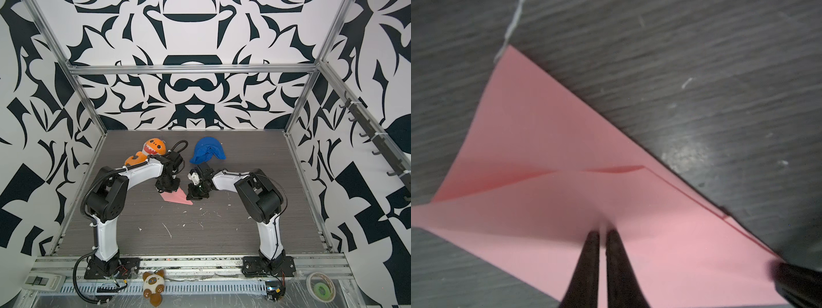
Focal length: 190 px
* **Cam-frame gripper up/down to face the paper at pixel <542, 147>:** up
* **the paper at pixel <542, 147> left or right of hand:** left
